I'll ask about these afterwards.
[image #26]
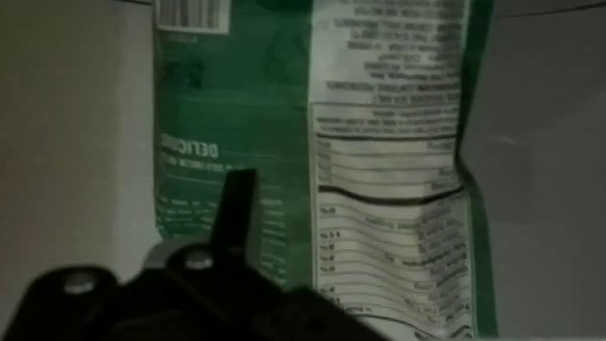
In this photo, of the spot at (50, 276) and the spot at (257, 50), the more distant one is the spot at (257, 50).
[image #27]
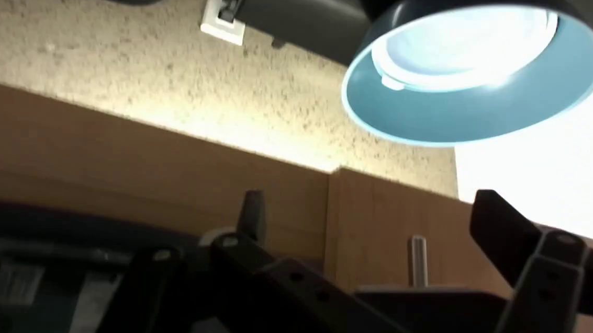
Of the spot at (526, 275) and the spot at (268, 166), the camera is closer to the spot at (526, 275).
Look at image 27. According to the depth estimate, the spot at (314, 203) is 27.3 cm from the camera.
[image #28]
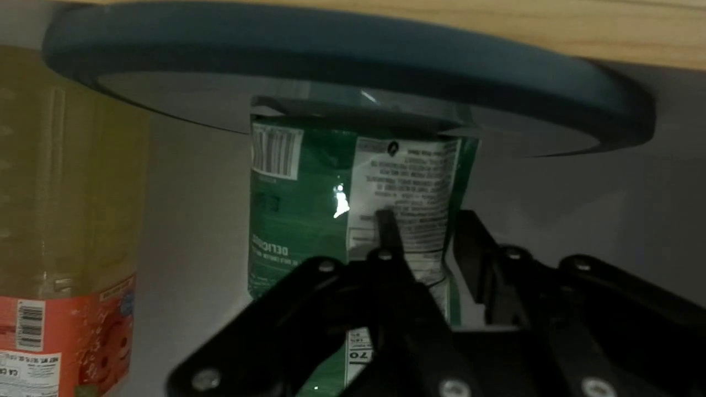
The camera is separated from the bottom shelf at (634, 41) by 10.9 cm.
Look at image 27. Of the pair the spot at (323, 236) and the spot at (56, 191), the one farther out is the spot at (323, 236).
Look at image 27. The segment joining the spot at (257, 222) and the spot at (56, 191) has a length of 14.6 cm.
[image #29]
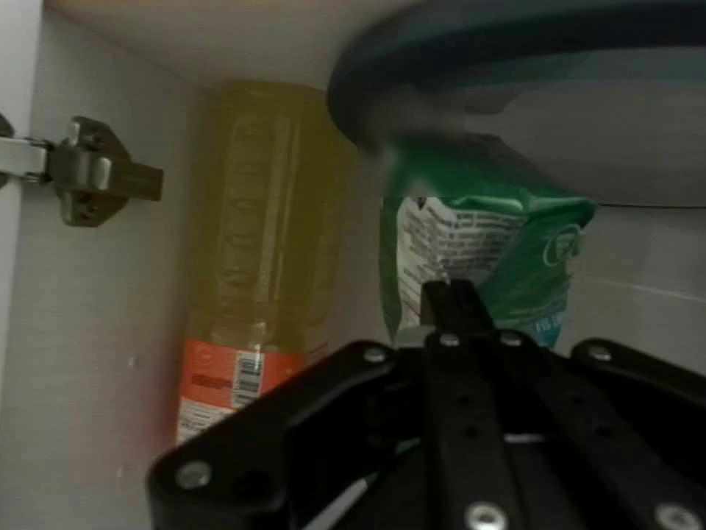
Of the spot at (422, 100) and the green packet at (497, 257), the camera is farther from the spot at (422, 100).
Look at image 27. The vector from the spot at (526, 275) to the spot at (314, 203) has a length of 18.6 cm.
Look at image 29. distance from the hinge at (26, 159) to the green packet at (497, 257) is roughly 17.7 cm
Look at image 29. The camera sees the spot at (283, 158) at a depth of 28.6 cm.
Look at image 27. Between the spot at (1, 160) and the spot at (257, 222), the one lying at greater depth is the spot at (1, 160).
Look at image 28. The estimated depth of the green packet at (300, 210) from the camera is 16.3 cm.
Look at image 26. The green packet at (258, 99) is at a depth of 19.1 cm.
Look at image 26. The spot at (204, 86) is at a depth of 19.5 cm.
